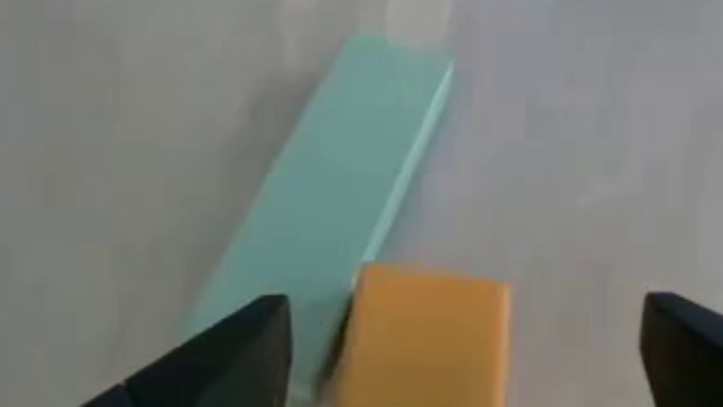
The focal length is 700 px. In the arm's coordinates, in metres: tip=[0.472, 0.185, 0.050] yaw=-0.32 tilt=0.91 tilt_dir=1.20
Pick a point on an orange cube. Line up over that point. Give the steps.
Orange cube: at (422, 360)
Spot straight below the gripper: (471, 368)
Gap right in the picture ≈ -0.009 m
Gap up in the picture ≈ 0.000 m
Picture right, in the arm's axes = (cos(yaw), sin(yaw)) = (cos(-0.32), sin(-0.32)) = (0.949, -0.315)
Picture up, in the arm's axes = (-sin(yaw), cos(yaw)) = (0.315, 0.949)
Move = gap right · picture right + gap up · picture up = -0.009 · (0.949, -0.315) + 0.000 · (0.315, 0.949) = (-0.009, 0.003) m
Target = tip + move = (0.472, 0.185) + (-0.009, 0.003) = (0.463, 0.188) m
Distance to move = √((-0.009)² + 0.003²) = 0.009 m
Lined up before moving (within 0.02 m)? 0.009 < 0.02, so yes
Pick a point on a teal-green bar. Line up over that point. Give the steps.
Teal-green bar: at (330, 201)
Spot straight below the gripper: (471, 368)
Gap right in the picture ≈ -0.028 m
Gap up in the picture ≈ 0.039 m
Picture right, in the arm's axes = (cos(yaw), sin(yaw)) = (cos(-0.32), sin(-0.32)) = (0.949, -0.315)
Picture up, in the arm's axes = (-sin(yaw), cos(yaw)) = (0.315, 0.949)
Move = gap right · picture right + gap up · picture up = -0.028 · (0.949, -0.315) + 0.039 · (0.315, 0.949) = (-0.014, 0.046) m
Target = tip + move = (0.472, 0.185) + (-0.014, 0.046) = (0.458, 0.231) m
Distance to move = √((-0.014)² + 0.046²) = 0.048 m
Lined up before moving (within 0.02 m)? 0.048 ≥ 0.02, so no
